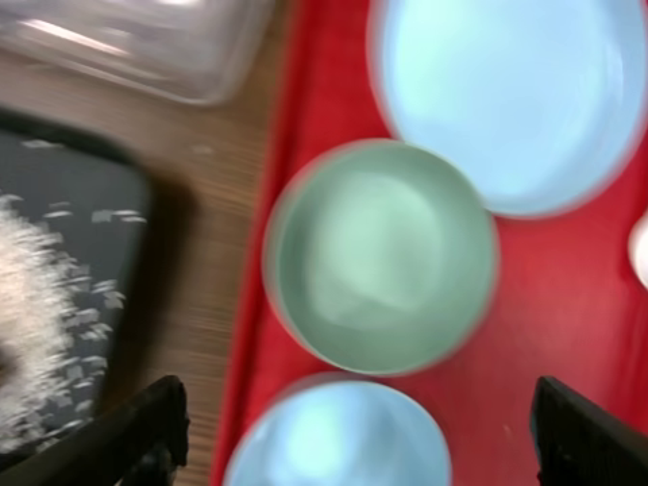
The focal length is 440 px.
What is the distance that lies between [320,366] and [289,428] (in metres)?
0.041

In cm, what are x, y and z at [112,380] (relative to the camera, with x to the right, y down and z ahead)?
(-11.6, 7.6, 25.1)

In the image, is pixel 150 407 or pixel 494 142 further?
pixel 494 142

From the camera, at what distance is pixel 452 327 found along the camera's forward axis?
0.250 metres

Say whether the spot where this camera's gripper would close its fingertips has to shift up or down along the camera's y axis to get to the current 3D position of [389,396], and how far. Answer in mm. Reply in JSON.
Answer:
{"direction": "down", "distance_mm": 62}

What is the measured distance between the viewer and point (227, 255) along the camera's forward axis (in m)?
0.256

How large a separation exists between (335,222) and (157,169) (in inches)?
3.98

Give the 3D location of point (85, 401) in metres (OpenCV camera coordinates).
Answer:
(-0.129, 0.087, 0.249)

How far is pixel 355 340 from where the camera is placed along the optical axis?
252mm

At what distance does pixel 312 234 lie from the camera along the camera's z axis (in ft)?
0.824

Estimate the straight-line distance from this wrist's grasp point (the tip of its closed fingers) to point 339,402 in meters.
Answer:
0.186

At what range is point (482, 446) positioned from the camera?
0.938 feet

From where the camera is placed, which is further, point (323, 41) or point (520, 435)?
point (520, 435)

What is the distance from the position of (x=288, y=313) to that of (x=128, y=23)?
16.9 centimetres

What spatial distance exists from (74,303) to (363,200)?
0.543ft

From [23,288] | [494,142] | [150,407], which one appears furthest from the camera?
[494,142]

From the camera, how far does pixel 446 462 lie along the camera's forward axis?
0.282m

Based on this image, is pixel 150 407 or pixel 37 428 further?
pixel 37 428

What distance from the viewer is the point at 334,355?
23.3 centimetres

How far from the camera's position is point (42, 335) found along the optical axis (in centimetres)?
24.3

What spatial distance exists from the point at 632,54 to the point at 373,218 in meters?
0.199

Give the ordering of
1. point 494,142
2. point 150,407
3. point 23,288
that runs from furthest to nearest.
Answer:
point 494,142, point 23,288, point 150,407

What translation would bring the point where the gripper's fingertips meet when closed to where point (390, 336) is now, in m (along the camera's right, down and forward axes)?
(0.032, 0.022, 0.164)

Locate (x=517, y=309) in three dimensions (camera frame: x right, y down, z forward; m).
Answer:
(0.129, 0.045, 0.282)

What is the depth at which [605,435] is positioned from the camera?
0.064 m

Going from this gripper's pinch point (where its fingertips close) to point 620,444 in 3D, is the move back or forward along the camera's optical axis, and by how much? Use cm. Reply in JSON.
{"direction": "back", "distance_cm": 3.4}
